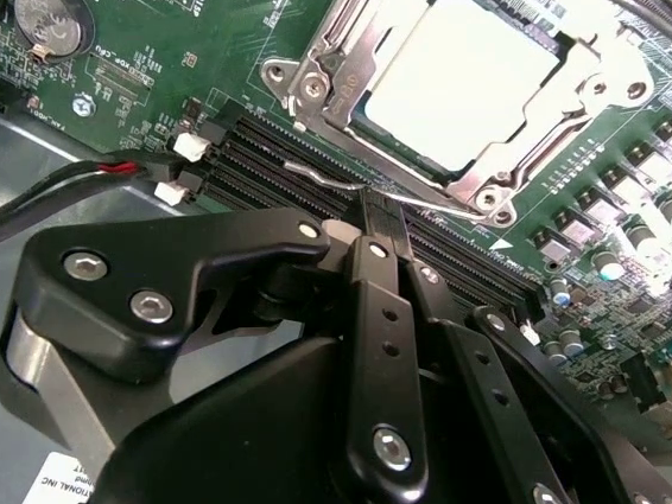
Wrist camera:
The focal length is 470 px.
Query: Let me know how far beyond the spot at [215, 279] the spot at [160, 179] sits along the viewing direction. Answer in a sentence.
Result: The camera's distance to the spot at [160, 179] is greater than its distance to the spot at [215, 279] by 60 mm.
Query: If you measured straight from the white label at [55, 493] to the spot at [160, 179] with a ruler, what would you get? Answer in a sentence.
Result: The direct distance between the white label at [55, 493] and the spot at [160, 179] works out to 92 mm.
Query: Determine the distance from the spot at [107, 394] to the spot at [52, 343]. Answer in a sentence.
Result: In the real scene, the spot at [107, 394] and the spot at [52, 343] are separated by 12 mm, point to point.
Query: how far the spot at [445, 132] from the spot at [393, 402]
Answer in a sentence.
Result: As the crow flies, the spot at [445, 132] to the spot at [393, 402] is 98 mm.
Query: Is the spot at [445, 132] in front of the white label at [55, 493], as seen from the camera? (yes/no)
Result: No
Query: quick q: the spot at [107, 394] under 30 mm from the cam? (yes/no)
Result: No
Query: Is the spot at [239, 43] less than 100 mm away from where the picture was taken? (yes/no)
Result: No
